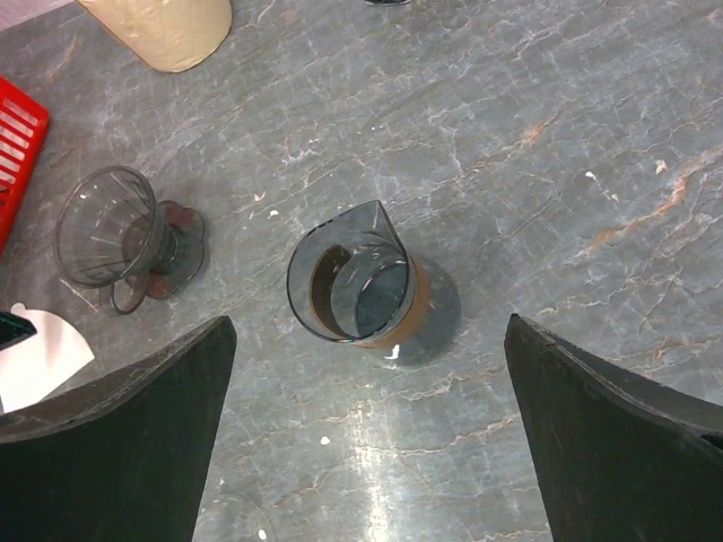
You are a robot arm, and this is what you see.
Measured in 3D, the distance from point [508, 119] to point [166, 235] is 30.6 cm.
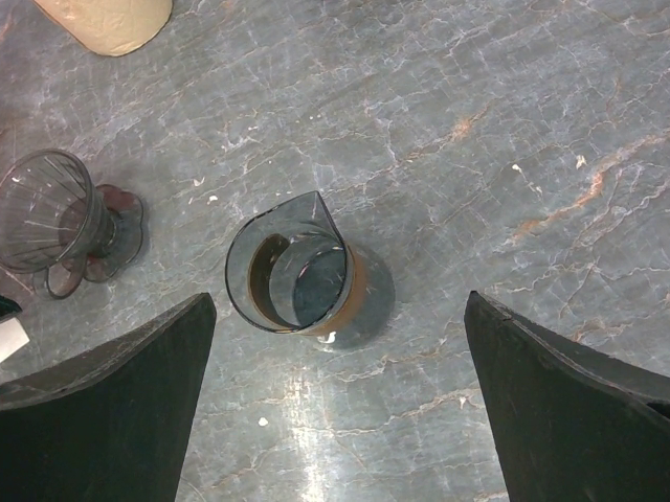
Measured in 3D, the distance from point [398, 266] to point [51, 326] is 33.8 cm.
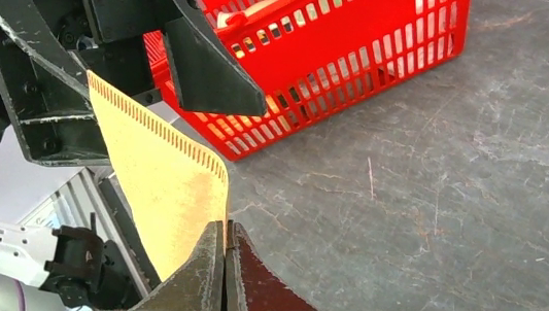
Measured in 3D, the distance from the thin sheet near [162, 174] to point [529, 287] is 44.8 cm.
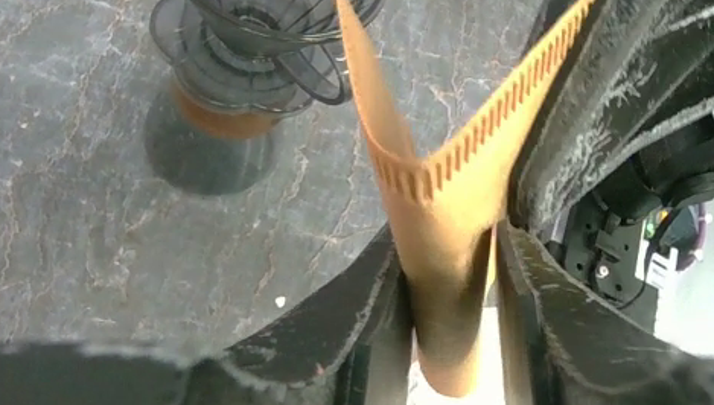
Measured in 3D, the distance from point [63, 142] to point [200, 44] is 15.6 cm.
